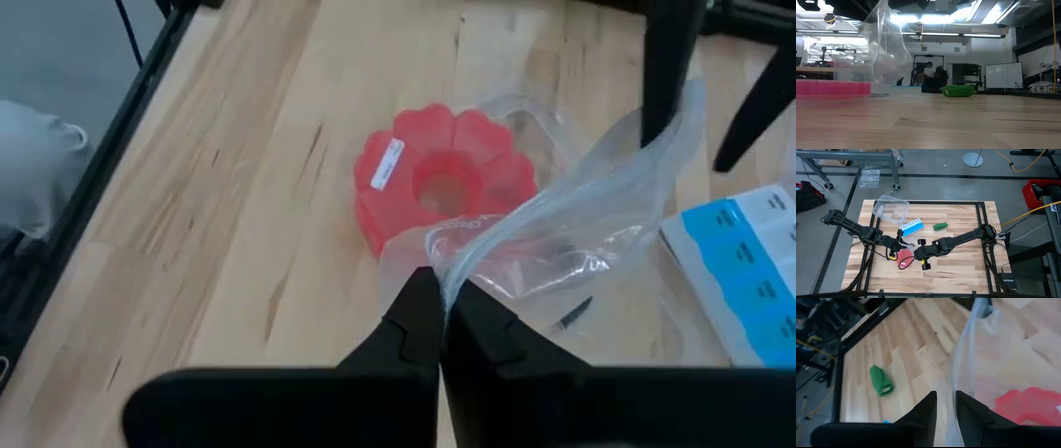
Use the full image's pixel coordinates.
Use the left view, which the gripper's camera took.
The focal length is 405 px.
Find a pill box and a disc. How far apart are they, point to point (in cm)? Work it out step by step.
Pill box: pixel (740, 269), depth ≈ 27.4 cm
Disc: pixel (434, 181), depth ≈ 29.3 cm
Offset across the image ≈ 21.7 cm
Depth offset = 29.3 - 27.4 = 1.9 cm
Total distance = √(offset across the image² + depth offset²) = √(21.7² + 1.9²) = 21.8 cm
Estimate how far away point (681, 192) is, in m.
0.325
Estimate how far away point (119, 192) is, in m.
0.285
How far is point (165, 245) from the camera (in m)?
0.276
